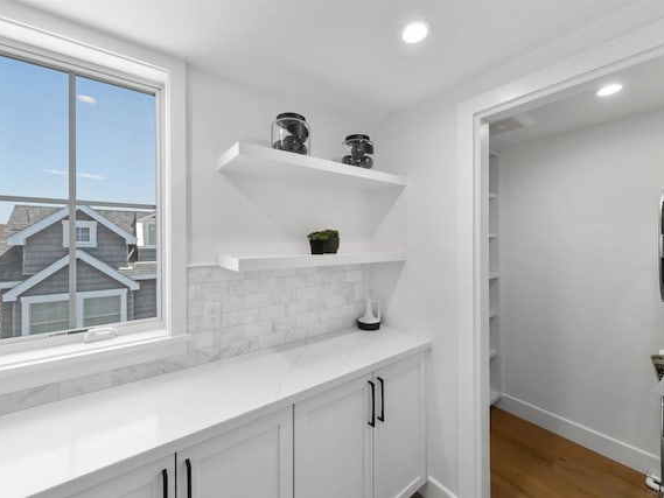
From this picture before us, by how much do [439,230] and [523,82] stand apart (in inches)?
30.7

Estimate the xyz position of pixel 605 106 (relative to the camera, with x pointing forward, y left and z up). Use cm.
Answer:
(185, -165, 86)

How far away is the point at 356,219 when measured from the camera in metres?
2.11

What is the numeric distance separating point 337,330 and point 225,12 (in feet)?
5.63

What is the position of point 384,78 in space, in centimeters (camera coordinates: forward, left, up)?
(157, -27, 87)

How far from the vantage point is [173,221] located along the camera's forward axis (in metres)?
1.39

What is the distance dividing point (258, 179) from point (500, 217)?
6.90ft

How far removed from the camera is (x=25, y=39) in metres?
1.16

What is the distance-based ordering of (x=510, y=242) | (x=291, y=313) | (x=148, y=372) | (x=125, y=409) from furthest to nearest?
(x=510, y=242), (x=291, y=313), (x=148, y=372), (x=125, y=409)

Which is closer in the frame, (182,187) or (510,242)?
(182,187)

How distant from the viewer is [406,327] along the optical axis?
1920mm

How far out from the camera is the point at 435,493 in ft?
5.65

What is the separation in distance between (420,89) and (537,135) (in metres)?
1.26

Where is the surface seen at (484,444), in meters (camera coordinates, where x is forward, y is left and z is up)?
(1.59, -0.80, -1.02)

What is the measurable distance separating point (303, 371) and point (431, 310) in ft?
2.71

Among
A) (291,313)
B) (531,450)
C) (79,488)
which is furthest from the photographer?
(531,450)

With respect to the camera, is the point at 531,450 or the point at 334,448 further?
the point at 531,450

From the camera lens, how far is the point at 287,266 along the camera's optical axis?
56.8 inches

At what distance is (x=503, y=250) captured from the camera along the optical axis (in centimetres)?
263

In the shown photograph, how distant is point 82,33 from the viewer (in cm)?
118

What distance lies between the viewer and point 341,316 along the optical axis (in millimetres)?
2019

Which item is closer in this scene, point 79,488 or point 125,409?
point 79,488

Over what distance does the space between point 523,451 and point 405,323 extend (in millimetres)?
1319
